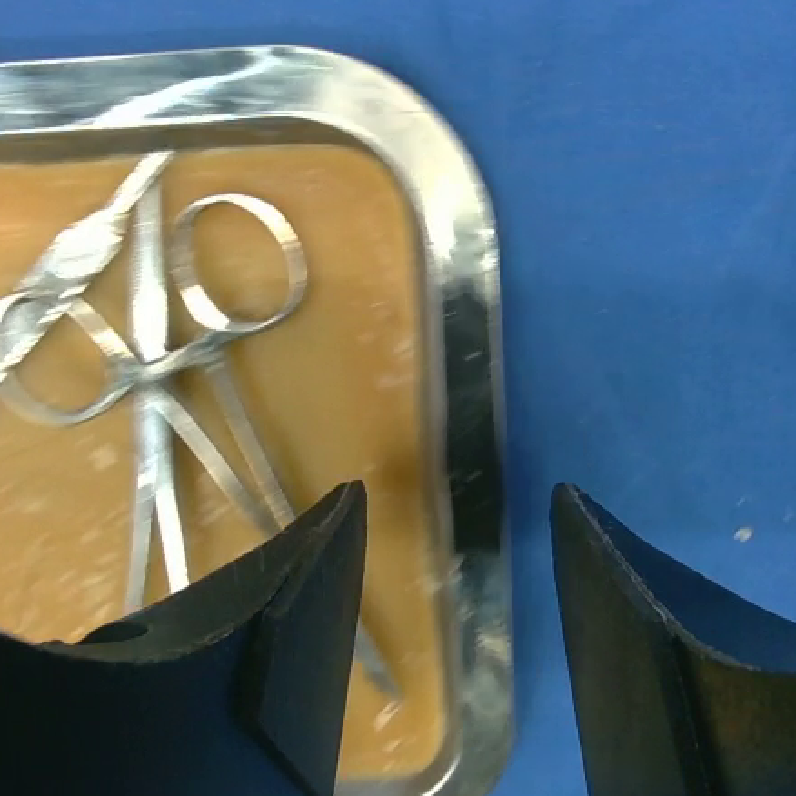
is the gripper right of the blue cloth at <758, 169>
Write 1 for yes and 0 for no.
0

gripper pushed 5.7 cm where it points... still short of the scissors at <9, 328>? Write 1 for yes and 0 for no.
0

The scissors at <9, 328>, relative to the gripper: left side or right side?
Pretty sure it's left.

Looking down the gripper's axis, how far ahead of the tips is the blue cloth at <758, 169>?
Still 4.6 cm.

